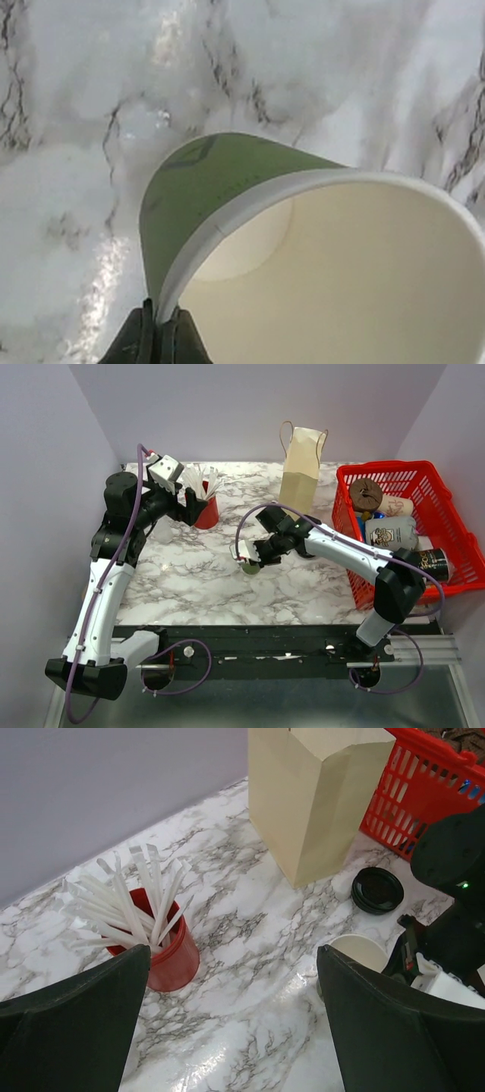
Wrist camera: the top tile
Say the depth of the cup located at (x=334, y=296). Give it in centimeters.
19.0cm
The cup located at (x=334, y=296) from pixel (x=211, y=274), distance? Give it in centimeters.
4.9cm
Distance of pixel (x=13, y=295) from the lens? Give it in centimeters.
23.6cm
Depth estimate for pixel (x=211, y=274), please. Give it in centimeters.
21.8cm
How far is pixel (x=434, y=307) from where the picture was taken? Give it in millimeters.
165mm
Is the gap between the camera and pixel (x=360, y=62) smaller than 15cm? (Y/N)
N
